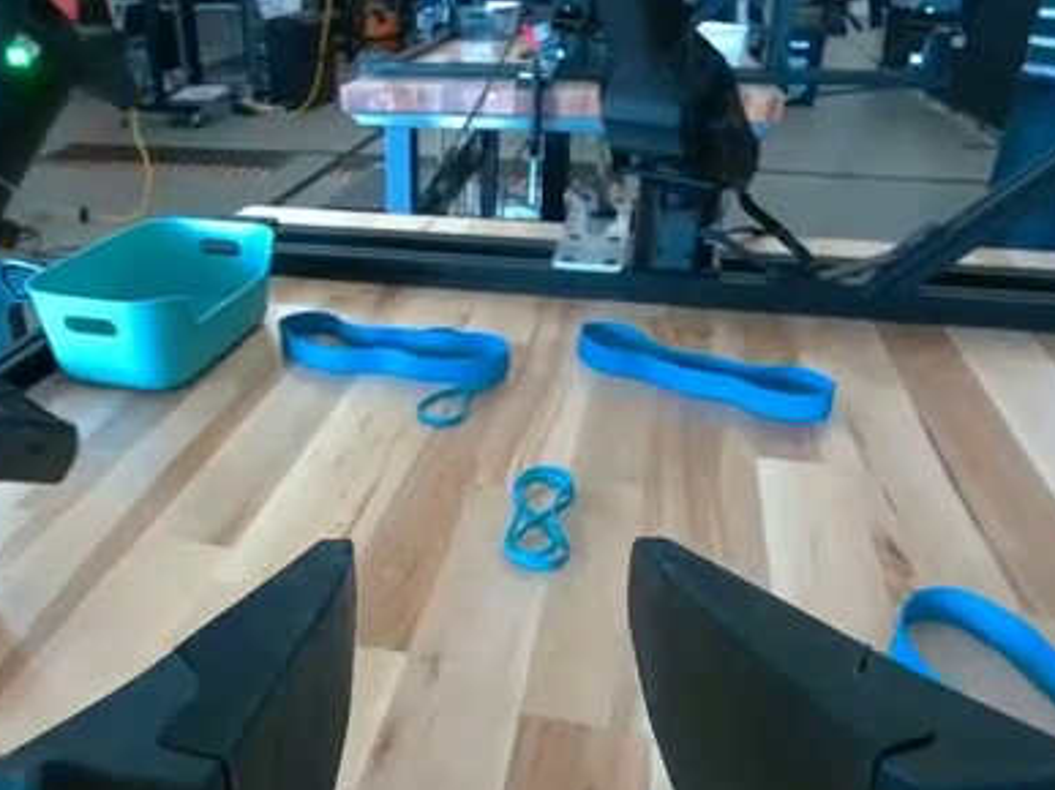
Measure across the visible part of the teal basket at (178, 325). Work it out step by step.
Physical size ≈ 14.1 cm
Opposite edges: (34, 303), (265, 303)
Apparent size = 265 - 34 = 231 px
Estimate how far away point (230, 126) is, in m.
5.173
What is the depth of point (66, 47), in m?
0.283
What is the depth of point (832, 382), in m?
0.472
